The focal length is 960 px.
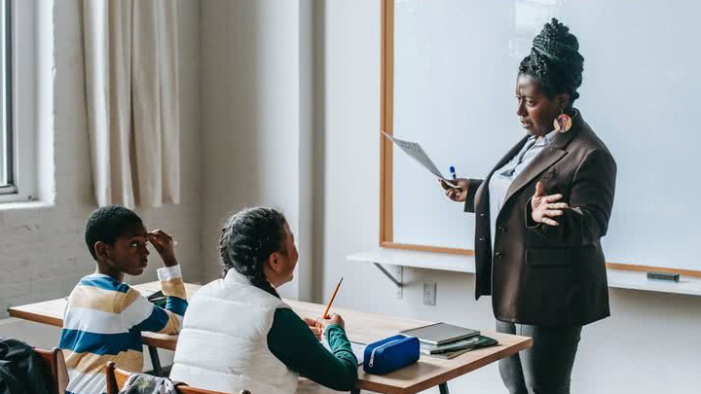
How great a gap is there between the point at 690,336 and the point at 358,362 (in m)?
1.83

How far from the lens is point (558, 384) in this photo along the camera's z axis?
129 inches

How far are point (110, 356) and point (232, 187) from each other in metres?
2.36

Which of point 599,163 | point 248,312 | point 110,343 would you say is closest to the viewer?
point 248,312

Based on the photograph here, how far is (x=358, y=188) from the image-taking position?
15.1 feet

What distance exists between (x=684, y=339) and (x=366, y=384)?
75.5 inches

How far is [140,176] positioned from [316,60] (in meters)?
1.02

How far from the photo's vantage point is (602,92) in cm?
386

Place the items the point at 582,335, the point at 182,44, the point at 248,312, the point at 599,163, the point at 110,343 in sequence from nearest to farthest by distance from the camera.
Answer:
the point at 248,312 → the point at 110,343 → the point at 599,163 → the point at 582,335 → the point at 182,44

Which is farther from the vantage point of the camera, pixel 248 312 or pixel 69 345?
pixel 69 345

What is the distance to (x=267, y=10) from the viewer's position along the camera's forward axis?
15.5 ft

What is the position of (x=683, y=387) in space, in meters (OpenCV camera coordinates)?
(1.33, 0.76, 3.83)

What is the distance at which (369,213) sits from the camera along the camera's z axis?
456 cm

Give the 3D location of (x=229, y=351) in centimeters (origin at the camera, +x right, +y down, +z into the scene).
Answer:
(-28, 36, 223)

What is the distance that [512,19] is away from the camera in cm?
403

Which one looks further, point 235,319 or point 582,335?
point 582,335

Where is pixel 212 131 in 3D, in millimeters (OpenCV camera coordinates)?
(-721, -342, 5012)

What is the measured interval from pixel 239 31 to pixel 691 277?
2484 mm

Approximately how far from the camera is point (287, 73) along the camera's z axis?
4664 mm

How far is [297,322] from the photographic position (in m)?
2.25

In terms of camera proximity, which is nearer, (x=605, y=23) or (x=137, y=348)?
(x=137, y=348)

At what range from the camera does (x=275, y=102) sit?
473 centimetres

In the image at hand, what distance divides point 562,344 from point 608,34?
4.27 feet
